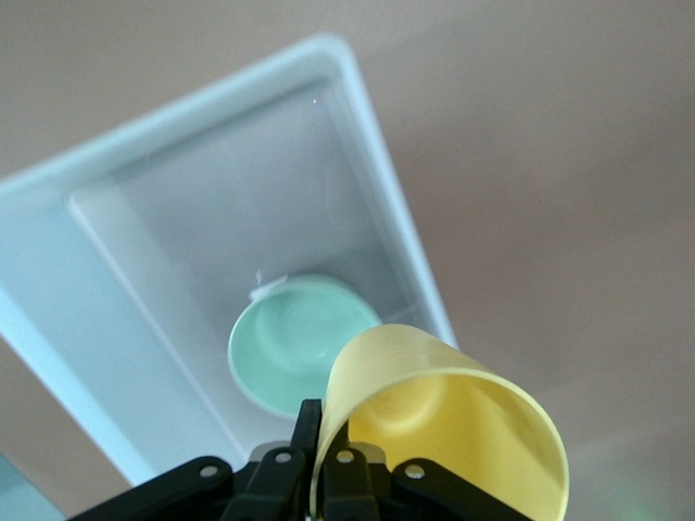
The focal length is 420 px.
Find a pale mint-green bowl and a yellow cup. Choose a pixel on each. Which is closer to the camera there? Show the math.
Pale mint-green bowl: at (288, 337), depth ≈ 36.6 cm
Yellow cup: at (414, 396), depth ≈ 20.6 cm
Depths: 20.6 < 36.6
Answer: yellow cup
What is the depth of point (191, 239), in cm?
32.9
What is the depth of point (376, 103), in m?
0.299
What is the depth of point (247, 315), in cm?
34.3
